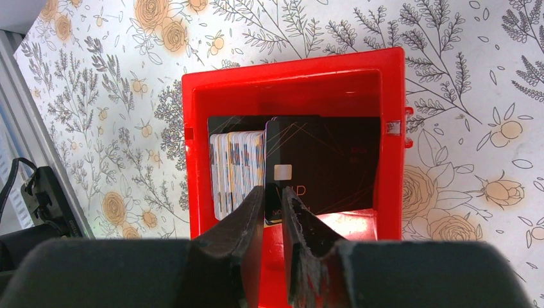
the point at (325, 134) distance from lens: 15.5 cm
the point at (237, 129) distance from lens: 17.1 cm
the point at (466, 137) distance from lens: 17.4 cm
